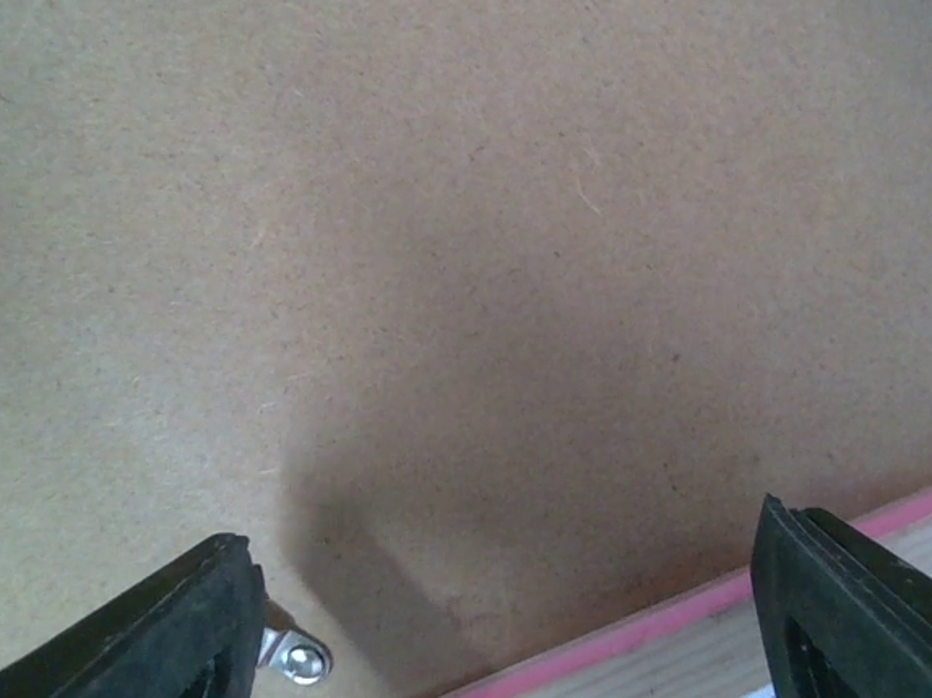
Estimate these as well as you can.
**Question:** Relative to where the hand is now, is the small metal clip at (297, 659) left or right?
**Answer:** left

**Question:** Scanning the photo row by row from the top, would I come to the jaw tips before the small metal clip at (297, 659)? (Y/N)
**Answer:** Y.

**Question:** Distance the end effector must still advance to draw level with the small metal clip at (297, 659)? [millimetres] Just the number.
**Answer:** 8

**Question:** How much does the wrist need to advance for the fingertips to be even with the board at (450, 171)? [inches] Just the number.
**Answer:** 1.6

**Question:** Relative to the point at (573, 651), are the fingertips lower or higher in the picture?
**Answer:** Higher.

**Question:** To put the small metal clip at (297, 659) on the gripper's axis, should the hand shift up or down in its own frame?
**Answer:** down

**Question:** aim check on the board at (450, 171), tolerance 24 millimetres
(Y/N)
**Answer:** N.

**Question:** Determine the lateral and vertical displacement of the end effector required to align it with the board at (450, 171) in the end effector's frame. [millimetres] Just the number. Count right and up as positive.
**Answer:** (-10, 45)

